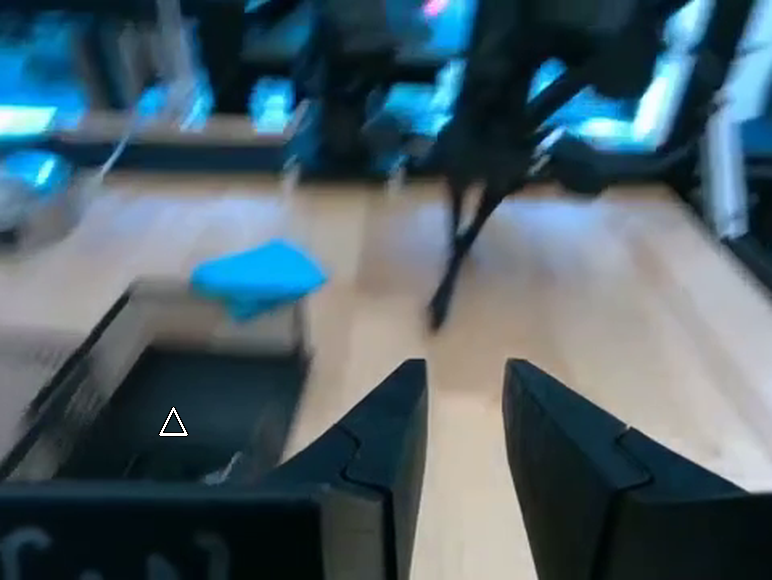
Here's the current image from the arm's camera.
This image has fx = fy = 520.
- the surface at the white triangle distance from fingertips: 23cm
